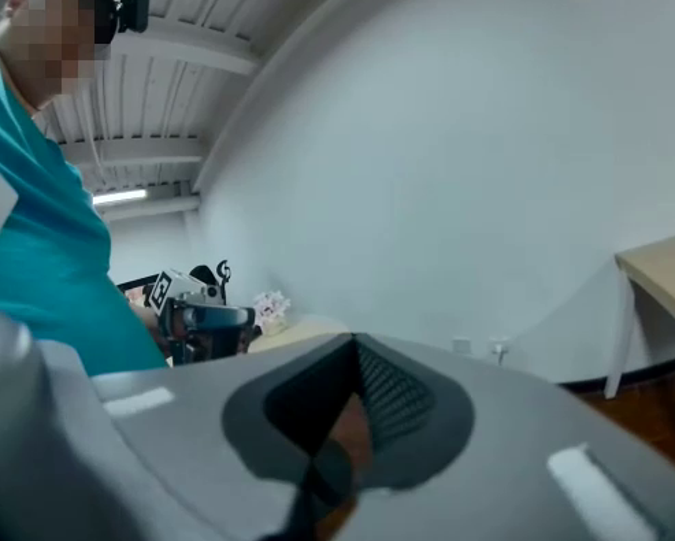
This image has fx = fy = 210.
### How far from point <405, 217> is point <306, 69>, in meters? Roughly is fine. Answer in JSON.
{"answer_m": 1.24}

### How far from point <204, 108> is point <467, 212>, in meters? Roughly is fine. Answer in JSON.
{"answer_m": 2.74}

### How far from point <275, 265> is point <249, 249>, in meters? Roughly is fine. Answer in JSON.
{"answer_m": 0.48}

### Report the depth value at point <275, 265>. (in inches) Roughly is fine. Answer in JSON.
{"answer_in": 73}

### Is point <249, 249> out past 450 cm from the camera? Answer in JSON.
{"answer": false}

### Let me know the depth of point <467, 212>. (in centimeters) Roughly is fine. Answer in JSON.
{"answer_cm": 77}

